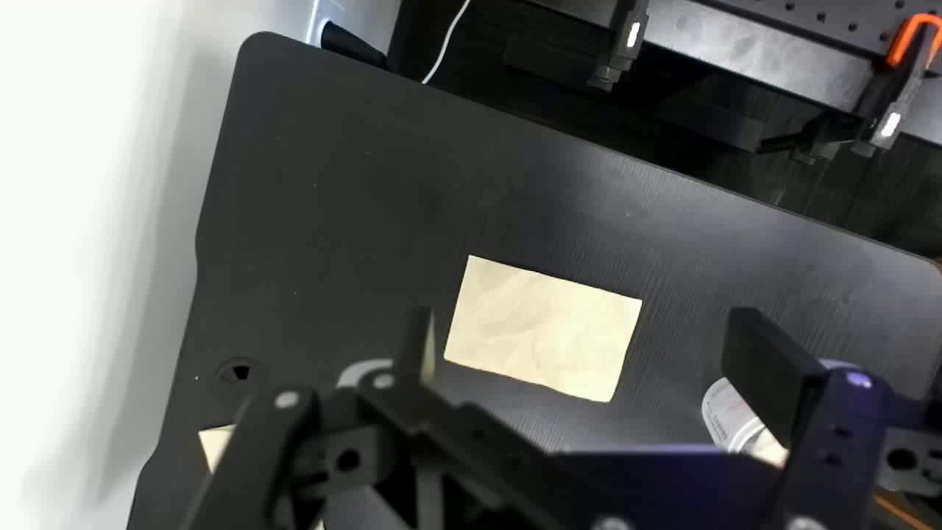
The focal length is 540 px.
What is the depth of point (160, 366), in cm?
59.1
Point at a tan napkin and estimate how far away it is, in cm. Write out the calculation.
Pixel: (541, 332)
Opposite edges: (456, 307), (625, 353)
Span in pixels = sqrt((625 - 456)**2 + (353 - 307)**2) = 175 px
Physical span ~ 16.6 cm
Depth = focal length * physical span / span in pixels = 540 * 16.6 / 175 = 51.2 cm
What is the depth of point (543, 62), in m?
1.319
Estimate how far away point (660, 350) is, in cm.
51.0
